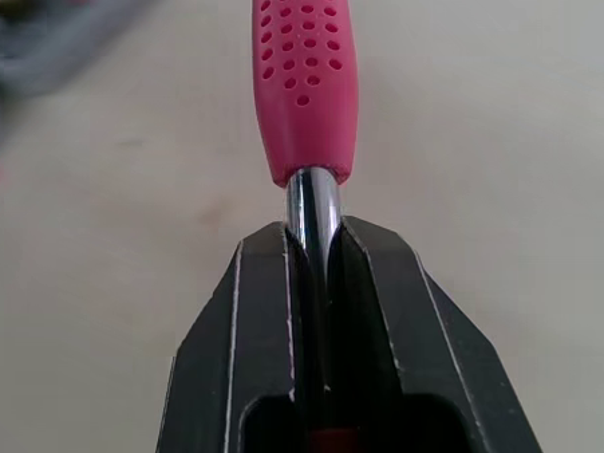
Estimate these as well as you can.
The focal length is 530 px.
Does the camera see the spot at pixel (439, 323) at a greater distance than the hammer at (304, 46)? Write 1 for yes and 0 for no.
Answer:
0
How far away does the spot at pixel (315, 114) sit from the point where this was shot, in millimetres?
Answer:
Somewhere near 101 mm.
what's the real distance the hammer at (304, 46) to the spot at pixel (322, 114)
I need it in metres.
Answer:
About 0.017 m.
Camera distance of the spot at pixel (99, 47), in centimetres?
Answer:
The depth is 20.2 cm.
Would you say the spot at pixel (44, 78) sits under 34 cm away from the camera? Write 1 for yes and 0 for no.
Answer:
1
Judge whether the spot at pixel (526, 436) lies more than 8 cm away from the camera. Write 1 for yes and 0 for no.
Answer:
0
